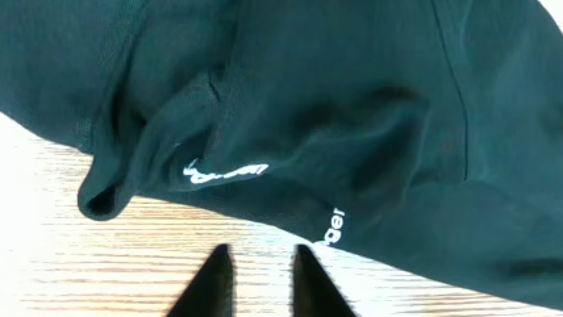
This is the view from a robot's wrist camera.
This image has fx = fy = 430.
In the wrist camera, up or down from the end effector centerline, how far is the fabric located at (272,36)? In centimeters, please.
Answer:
It's 1.6 cm up.
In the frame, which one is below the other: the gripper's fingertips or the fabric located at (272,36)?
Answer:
In the frame, the gripper's fingertips are below the fabric located at (272,36).
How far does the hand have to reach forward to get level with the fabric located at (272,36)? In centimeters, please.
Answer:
Close to 12.7 cm.
